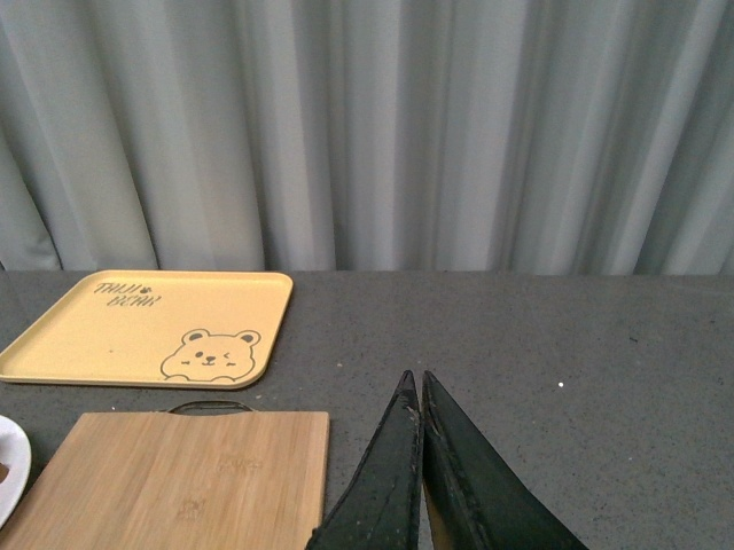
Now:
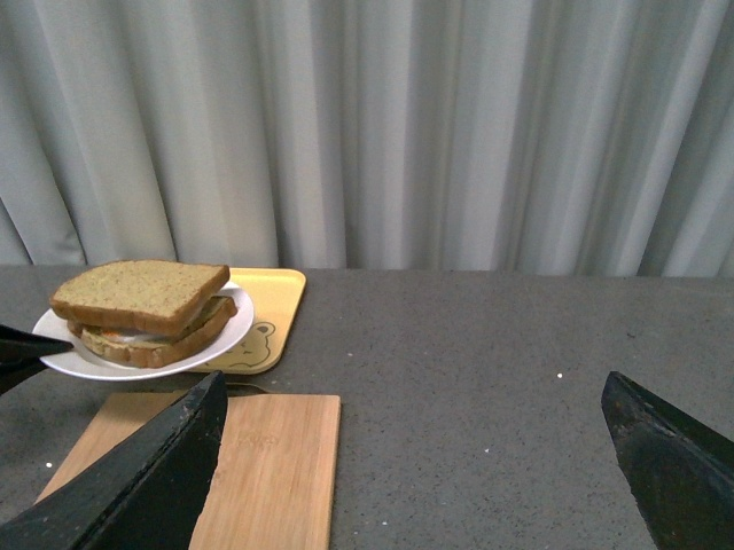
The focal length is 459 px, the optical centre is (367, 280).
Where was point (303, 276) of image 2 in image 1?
[289, 280]
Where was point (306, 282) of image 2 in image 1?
[293, 286]
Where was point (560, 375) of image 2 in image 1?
[561, 384]
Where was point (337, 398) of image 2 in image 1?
[326, 414]
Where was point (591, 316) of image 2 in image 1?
[591, 319]
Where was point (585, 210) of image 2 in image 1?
[584, 207]
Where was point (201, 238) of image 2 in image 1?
[182, 241]
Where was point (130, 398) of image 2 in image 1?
[103, 418]
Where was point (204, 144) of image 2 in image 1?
[182, 142]
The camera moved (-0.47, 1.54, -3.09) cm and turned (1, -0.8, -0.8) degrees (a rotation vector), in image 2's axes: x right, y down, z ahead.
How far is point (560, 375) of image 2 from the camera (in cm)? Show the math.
Match in image 1: (561, 384)
Lens distortion: small
Without the rotation = (561, 384) rotated by (-1, 0.8, 0.8) degrees = (568, 396)
Parallax in y = 396 − 375 = 21 px
Pixels from centre = 396 − 280 = 116 px
Depth = (focal length × move down − pixels from centre × move ahead) ÷ parallax = (459 × 1.54 − 116 × (-3.09)) ÷ 21 = (706.86 − (-358.44)) ÷ 21 = 1065.3 ÷ 21 = 50.7 cm
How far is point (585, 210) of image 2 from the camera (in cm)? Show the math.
Match in image 1: (584, 207)
Lens distortion: small
Without the rotation = (584, 207) rotated by (-1, 0.8, 0.8) degrees = (592, 218)
Parallax in y = 218 − 210 = 8 px, too small to triangulate
Depth by eye ≈ 67.8 cm
